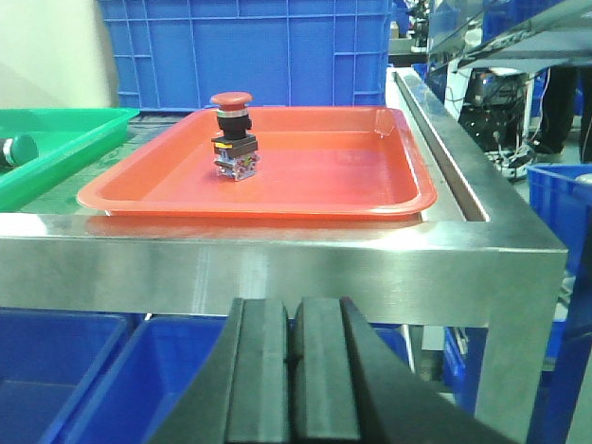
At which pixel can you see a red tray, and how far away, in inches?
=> (351, 186), 17 in
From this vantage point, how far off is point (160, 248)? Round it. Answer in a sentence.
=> From where the picture was taken, point (160, 248) is about 12 in away.
